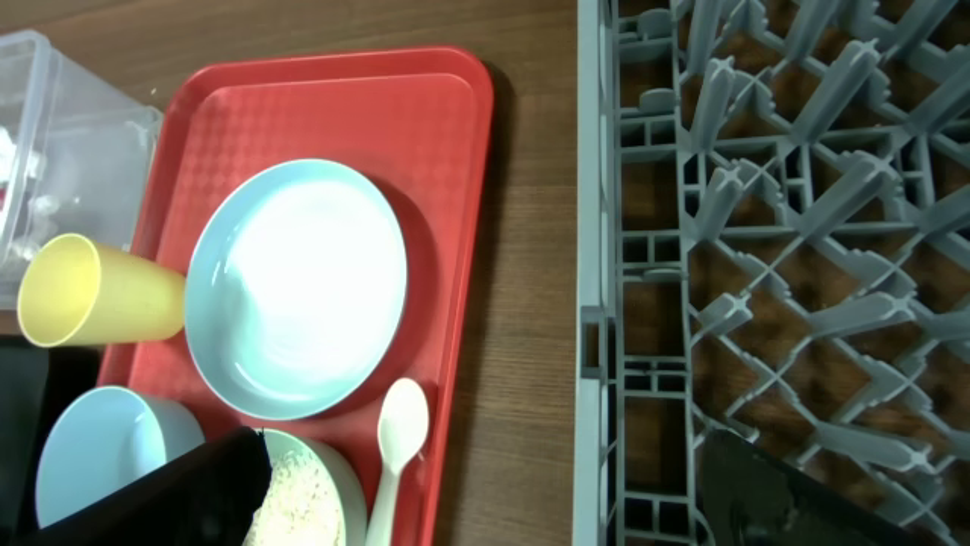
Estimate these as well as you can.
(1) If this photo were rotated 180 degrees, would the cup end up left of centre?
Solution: no
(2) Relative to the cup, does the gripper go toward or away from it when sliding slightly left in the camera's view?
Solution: toward
